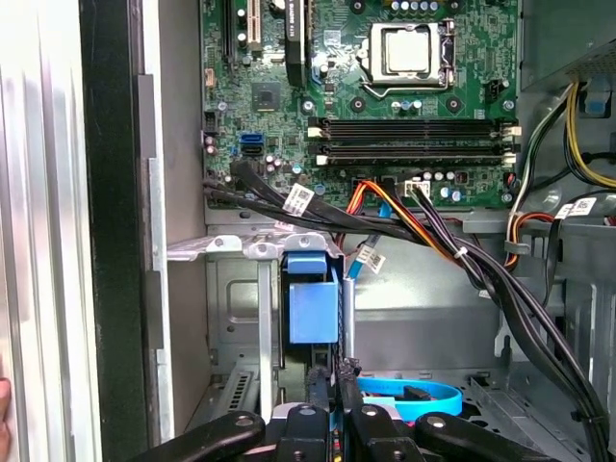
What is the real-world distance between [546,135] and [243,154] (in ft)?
0.802

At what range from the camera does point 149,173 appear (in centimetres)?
14.9

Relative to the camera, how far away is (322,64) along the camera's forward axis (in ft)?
0.963

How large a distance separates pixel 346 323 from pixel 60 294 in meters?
0.274

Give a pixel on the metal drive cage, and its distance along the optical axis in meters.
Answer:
(236,319), 0.321 meters

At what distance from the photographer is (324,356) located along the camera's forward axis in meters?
0.172

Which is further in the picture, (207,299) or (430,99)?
(207,299)

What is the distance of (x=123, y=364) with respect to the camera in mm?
147

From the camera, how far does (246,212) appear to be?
1.019 ft

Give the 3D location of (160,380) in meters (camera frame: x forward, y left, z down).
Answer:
(0.154, 0.060, 0.059)

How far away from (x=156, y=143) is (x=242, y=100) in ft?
0.532

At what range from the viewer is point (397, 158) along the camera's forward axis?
0.285 m

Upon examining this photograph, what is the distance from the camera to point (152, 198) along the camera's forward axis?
0.149 metres

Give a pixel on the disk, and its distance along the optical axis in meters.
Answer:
(314, 300), 0.164 meters

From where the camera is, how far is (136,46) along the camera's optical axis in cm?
14.3

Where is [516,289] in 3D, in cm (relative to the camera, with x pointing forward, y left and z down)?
(23.6, -13.0, 3.4)

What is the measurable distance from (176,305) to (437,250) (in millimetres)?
172

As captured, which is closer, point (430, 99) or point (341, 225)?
point (341, 225)

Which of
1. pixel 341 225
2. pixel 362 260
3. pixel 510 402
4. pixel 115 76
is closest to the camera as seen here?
pixel 115 76
